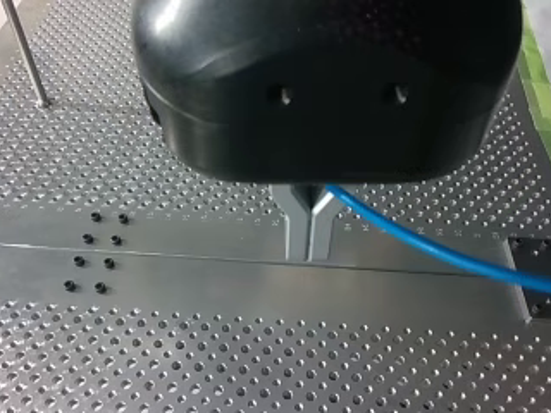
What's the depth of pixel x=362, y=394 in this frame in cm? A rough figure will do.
The camera is 45 cm from pixel x=362, y=394.

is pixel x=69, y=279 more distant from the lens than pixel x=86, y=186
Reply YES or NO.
NO

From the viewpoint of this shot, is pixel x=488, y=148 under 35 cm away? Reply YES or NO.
NO

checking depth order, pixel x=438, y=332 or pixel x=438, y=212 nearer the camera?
Closer: pixel x=438, y=332

